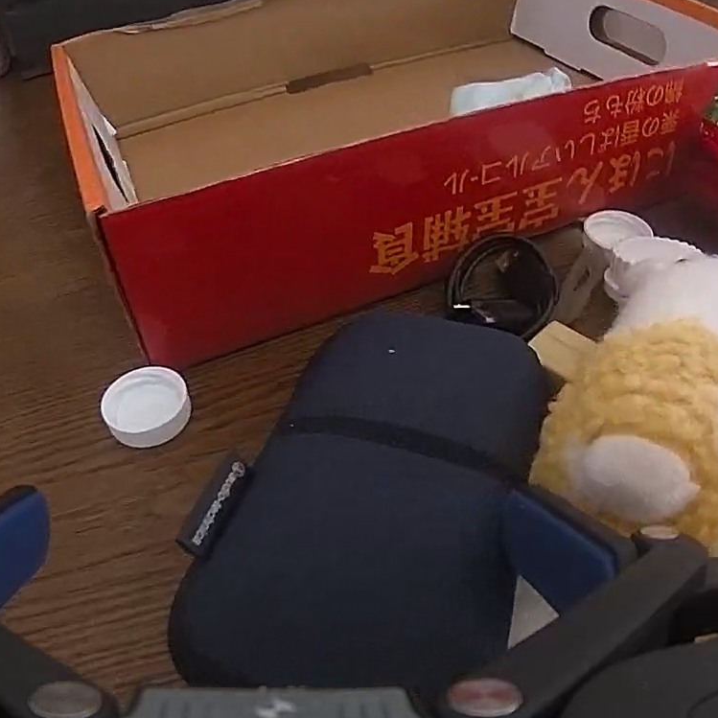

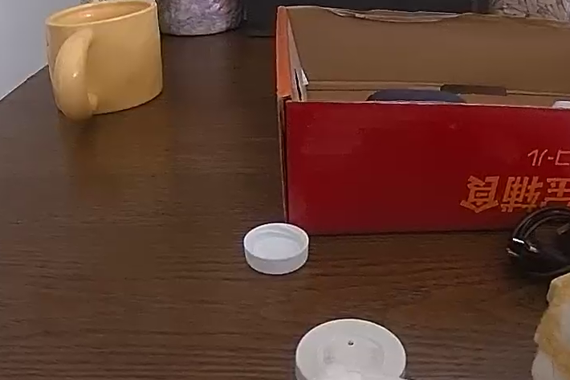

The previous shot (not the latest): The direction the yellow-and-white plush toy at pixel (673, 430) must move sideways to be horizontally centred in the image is left.
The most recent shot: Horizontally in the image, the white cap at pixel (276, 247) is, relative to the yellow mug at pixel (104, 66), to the right.
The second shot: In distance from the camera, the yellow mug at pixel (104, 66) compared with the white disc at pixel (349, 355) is farther.
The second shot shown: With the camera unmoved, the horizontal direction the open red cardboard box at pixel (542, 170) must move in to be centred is left.
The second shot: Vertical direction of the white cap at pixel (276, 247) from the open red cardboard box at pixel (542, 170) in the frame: down
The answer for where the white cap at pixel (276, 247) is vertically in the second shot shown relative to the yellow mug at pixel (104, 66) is down.
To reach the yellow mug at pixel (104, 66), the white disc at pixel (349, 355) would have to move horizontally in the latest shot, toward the left.
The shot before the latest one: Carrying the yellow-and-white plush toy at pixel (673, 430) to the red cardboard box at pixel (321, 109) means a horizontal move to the left in the frame.
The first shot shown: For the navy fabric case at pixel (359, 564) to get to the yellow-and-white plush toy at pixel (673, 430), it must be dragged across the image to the right.
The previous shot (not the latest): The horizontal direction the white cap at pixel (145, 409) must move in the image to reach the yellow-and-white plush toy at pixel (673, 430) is right.
